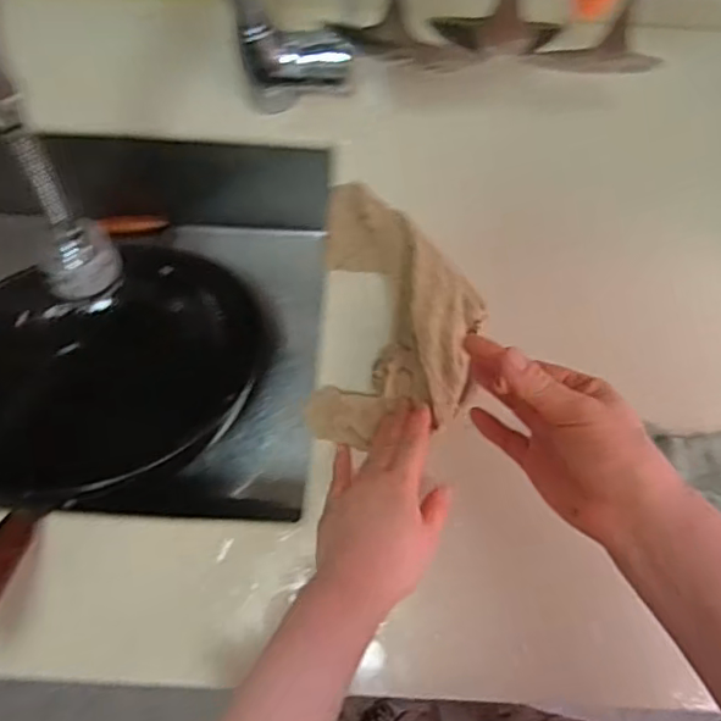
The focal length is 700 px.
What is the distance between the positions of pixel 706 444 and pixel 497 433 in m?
0.206

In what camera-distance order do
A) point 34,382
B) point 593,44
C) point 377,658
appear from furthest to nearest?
point 34,382 > point 377,658 > point 593,44

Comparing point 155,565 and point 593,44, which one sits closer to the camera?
point 593,44

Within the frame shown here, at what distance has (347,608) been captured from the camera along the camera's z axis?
0.445 meters

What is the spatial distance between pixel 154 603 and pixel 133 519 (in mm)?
68

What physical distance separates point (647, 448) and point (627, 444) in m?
0.010

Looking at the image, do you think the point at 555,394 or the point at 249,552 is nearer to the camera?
the point at 555,394

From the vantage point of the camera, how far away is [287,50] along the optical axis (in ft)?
1.839

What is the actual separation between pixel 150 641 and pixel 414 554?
229 mm

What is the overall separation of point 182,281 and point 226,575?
0.342 m

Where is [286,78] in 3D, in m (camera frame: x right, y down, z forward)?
(-0.062, -0.236, 0.577)

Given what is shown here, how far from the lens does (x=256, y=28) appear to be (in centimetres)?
54.0

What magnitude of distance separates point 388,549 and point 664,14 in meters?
0.543

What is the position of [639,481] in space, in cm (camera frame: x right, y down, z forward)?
(14.9, 6.4, 36.9)

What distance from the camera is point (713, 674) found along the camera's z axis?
1.157 feet

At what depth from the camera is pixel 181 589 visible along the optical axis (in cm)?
56.9

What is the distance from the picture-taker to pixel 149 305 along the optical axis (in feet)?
2.520

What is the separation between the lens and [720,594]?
1.130ft

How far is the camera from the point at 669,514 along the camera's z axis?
1.183ft

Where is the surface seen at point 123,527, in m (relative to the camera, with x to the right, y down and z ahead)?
(-0.189, 0.133, 0.576)

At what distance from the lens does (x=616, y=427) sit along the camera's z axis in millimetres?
377

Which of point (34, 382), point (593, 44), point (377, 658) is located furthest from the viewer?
point (34, 382)

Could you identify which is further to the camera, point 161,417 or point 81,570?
point 161,417
